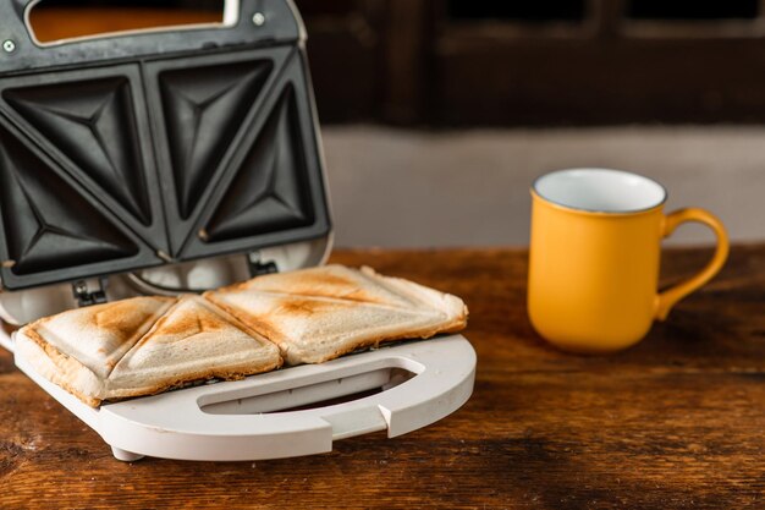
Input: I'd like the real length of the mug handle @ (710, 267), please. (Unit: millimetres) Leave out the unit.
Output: 69
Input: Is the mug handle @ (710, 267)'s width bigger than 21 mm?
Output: yes
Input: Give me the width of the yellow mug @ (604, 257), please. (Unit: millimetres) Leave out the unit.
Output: 102
